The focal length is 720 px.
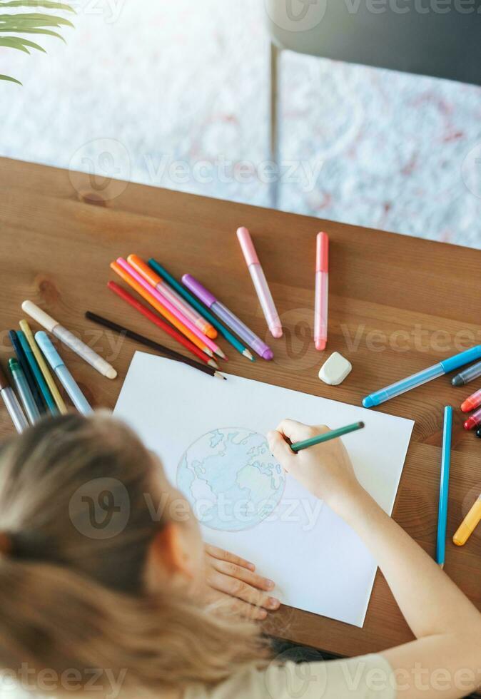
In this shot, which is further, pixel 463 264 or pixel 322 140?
pixel 322 140

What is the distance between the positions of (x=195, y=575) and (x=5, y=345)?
394mm

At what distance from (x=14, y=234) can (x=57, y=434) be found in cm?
41

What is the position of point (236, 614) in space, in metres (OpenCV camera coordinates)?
(0.00, 0.28, 0.76)

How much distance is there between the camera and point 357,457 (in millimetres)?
815

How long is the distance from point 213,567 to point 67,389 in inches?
10.5

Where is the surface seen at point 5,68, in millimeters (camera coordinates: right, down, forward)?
(-593, -710, 1818)

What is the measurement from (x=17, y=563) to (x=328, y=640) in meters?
0.35

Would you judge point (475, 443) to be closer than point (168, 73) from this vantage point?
Yes

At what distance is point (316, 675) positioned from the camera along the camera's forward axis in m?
0.68

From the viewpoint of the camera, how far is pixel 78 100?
172 centimetres

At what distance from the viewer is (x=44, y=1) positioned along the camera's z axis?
113 centimetres

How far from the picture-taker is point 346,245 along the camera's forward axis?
0.91m

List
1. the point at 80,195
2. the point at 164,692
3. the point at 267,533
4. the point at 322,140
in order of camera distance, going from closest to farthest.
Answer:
the point at 164,692
the point at 267,533
the point at 80,195
the point at 322,140

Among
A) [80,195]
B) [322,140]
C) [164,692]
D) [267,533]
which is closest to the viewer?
[164,692]

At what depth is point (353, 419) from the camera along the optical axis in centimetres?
83

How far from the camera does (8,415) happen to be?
2.78 feet

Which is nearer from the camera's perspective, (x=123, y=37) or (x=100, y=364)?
(x=100, y=364)

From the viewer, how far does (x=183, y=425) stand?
33.0 inches

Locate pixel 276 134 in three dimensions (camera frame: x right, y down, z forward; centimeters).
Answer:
(7, -44, 148)

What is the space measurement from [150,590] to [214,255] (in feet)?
1.48

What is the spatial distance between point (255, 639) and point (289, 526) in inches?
4.8

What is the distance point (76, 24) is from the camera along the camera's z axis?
71.9 inches
